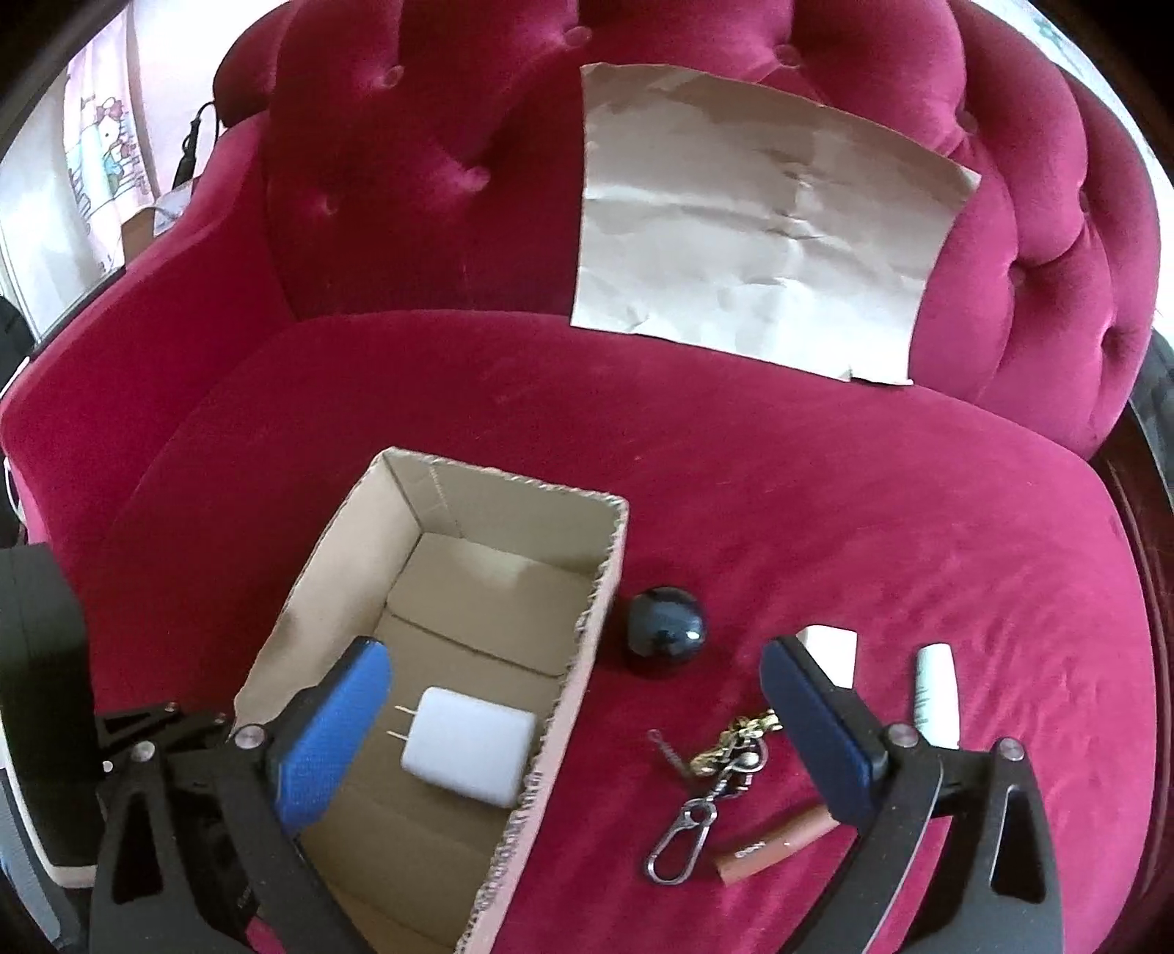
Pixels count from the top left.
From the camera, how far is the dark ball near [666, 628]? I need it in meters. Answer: 0.179 meters
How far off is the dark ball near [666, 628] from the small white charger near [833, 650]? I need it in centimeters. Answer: 8.5 centimeters
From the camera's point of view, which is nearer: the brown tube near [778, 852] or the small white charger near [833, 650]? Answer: the brown tube
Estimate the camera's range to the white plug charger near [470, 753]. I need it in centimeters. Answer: 15.7 centimeters
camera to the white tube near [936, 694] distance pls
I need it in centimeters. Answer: 16.2 centimeters
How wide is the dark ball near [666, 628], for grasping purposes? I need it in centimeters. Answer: 3.4 centimeters
